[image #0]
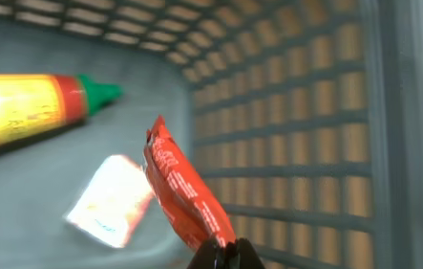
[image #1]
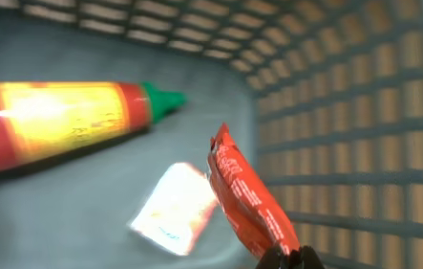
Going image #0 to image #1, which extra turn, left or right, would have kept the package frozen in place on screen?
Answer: right
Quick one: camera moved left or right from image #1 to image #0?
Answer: right
